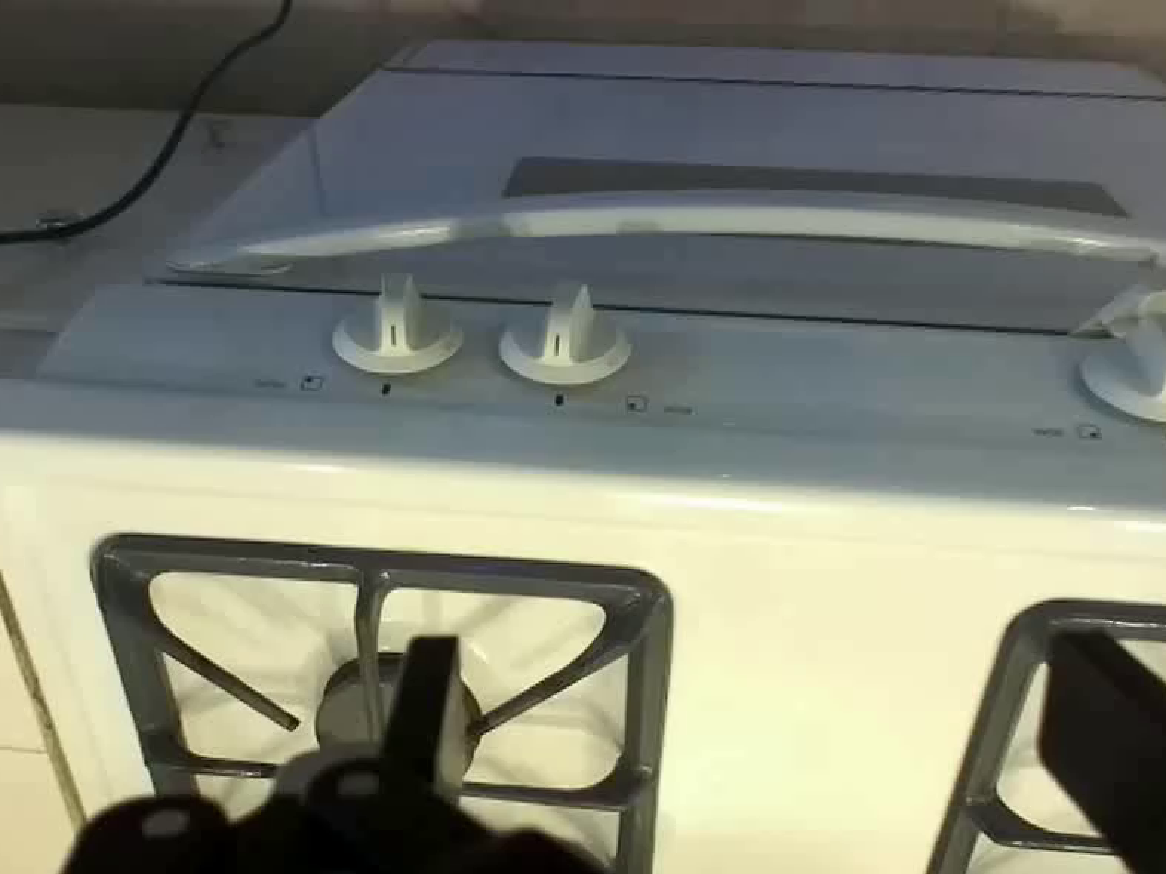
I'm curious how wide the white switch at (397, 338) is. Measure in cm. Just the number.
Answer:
4.1
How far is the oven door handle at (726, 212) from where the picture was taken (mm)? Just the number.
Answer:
529
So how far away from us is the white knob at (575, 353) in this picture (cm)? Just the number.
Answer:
46.7
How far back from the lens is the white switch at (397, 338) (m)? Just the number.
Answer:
0.470
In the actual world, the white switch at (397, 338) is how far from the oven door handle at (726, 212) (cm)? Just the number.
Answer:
17.8
